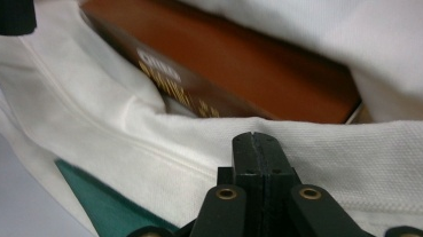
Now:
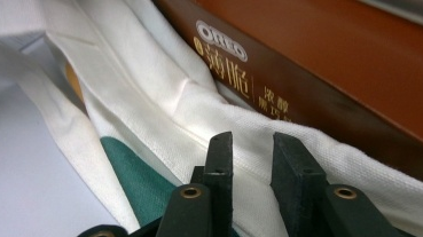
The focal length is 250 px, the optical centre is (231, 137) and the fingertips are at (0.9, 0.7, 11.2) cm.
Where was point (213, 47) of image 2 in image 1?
[155, 70]
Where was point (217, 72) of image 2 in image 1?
[164, 89]
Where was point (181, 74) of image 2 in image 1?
[127, 94]
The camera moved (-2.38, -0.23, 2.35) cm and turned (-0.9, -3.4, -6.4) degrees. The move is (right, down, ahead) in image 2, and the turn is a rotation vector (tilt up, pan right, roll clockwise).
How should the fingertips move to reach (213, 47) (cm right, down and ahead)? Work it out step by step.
In image 1: (155, 70)
Lens distortion: small
Without the rotation = (155, 70) rotated by (0.9, 3.4, 6.4) degrees = (179, 60)
Disparity in x = 179 - 213 = -34 px
Pixels from centre = 179 - 231 = -52 px
Depth = (focal length * move right - pixels from centre * move ahead) / disparity = (250 * (-2.38) - (-52) * 2.35) / (-34) = (-595 - (-122.2)) / (-34) = -472.8 / (-34) = 13.9 cm
Right of the camera = (x - centre x) * depth / focal length = (213 - 231) * 13.9 / 250 = -1.0 cm
Down from the camera = (y - centre y) * depth / focal length = (47 - 137) * 13.9 / 250 = -5.0 cm
From the fingertips = (right, down, depth) - fingertips = (-1.0, -5.0, 13.9) - (0.9, 0.7, 11.2) = (-1.9, -5.7, 2.7) cm
If I closed now, would that point be between the fingertips? no
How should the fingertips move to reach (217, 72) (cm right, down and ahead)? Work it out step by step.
In image 1: (164, 89)
Lens distortion: small
Without the rotation = (164, 89) rotated by (0.9, 3.4, 6.4) degrees = (185, 79)
Disparity in x = 185 - 217 = -32 px
Pixels from centre = 185 - 231 = -46 px
Depth = (focal length * move right - pixels from centre * move ahead) / disparity = (250 * (-2.38) - (-46) * 2.35) / (-32) = (-595 - (-108.1)) / (-32) = -486.9 / (-32) = 15.2 cm
Right of the camera = (x - centre x) * depth / focal length = (217 - 231) * 15.2 / 250 = -0.9 cm
Down from the camera = (y - centre y) * depth / focal length = (72 - 137) * 15.2 / 250 = -4.0 cm
From the fingertips = (right, down, depth) - fingertips = (-0.9, -4.0, 15.2) - (0.9, 0.7, 11.2) = (-1.8, -4.7, 4.0) cm
If I closed now, would that point be between the fingertips? no
